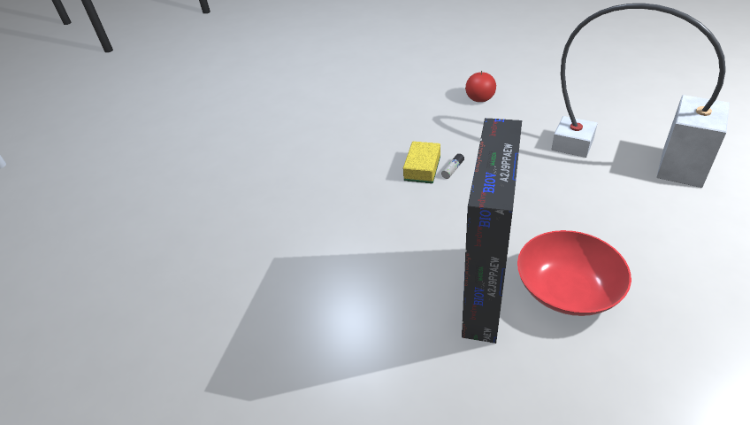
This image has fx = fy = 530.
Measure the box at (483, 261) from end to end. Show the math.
Physical span ~ 34.4 cm
Edge pixels: (474, 339), (501, 119)
Apparent span = sqrt((501 - 474)**2 + (339 - 119)**2) = 222 px
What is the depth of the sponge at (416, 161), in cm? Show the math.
Physical span ~ 7.2 cm
Edge pixels: (405, 160), (438, 163)
Apparent span = sqrt((438 - 405)**2 + (163 - 160)**2) = 33 px
Depth = focal length * physical span / apparent span = 530 * 7.2 / 33 = 115.6 cm
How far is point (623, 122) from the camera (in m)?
1.244
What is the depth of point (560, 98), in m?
1.342
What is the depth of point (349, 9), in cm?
187.4
